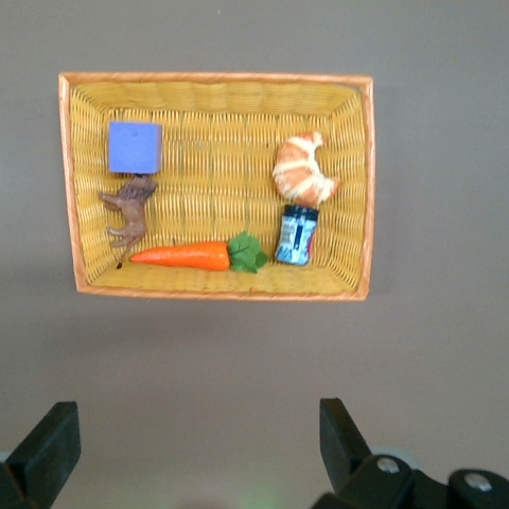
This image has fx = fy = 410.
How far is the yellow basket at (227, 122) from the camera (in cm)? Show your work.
Physical size ≈ 39.4 cm
Edge pixels: (66, 185), (374, 187)
Apparent size = √((374 − 66)² + (187 − 185)²) = 308 px
Distance from the camera = focal length × physical size / apparent size = 410 × 39.4 / 308 = 52.4 cm
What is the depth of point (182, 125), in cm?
56.9
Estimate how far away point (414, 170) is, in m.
0.576
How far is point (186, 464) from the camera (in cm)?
65.3
